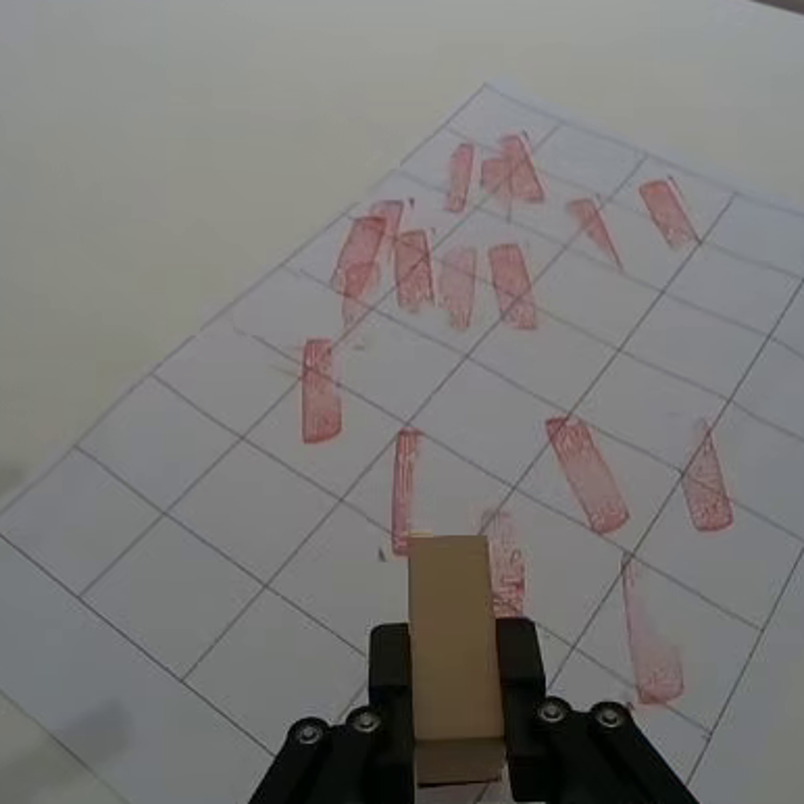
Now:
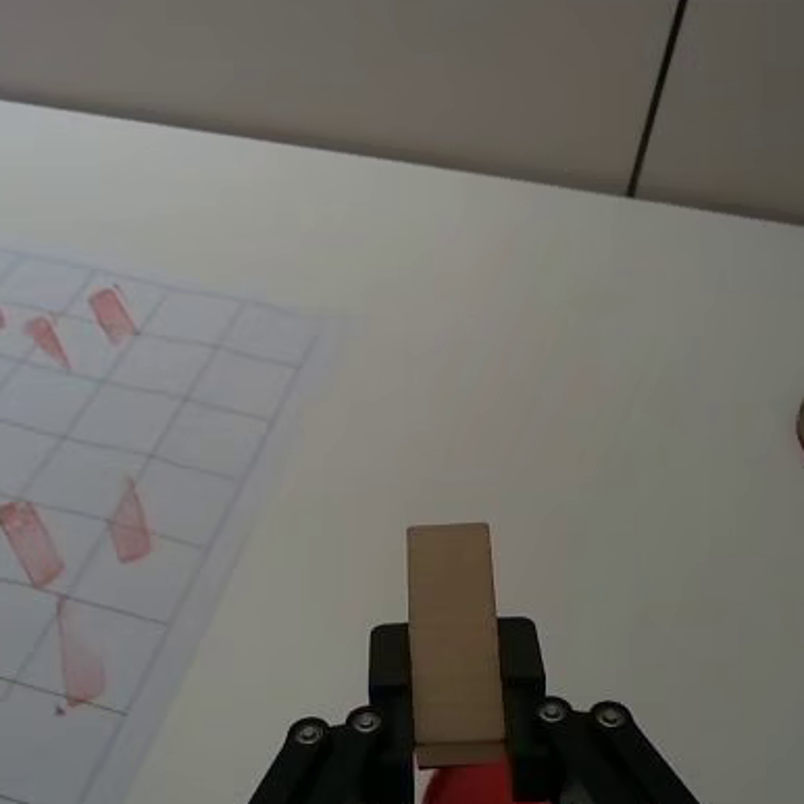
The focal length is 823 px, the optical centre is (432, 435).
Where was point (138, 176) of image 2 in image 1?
[690, 51]
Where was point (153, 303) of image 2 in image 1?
[720, 208]
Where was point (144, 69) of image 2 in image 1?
out of view
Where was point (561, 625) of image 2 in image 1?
out of view
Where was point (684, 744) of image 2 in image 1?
out of view
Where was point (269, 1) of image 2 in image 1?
out of view
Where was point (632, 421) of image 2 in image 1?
out of view
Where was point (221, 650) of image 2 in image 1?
out of view
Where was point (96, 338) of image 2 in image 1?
[654, 238]
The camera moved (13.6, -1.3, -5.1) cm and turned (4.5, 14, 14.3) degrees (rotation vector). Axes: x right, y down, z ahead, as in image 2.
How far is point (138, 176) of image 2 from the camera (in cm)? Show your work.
Same point in image 1: (690, 51)
Lens distortion: small
Without the rotation = (690, 51) rotated by (-4.5, -14, -14.3) degrees = (391, 113)
Shift in x = 391 − 138 = 253 px
Pixels from centre = 391 − 432 = -41 px
Depth = (focal length × move right − pixels from centre × move ahead) ÷ shift = (823 × 13.6 − (-41) × (-5.1)) ÷ 253 = (11192.8 − 209.1) ÷ 253 = 10983.7 ÷ 253 = 43.4 cm
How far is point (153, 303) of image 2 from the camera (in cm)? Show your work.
Same point in image 1: (720, 208)
Lens distortion: small
Without the rotation = (720, 208) rotated by (-4.5, -14, -14.3) degrees = (455, 249)
Shift in x = 455 − 153 = 302 px
Pixels from centre = 455 − 432 = 23 px
Depth = (focal length × move right − pixels from centre × move ahead) ÷ shift = (823 × 13.6 − 23 × (-5.1)) ÷ 302 = (11192.8 − (-117.3)) ÷ 302 = 11310.1 ÷ 302 = 37.5 cm
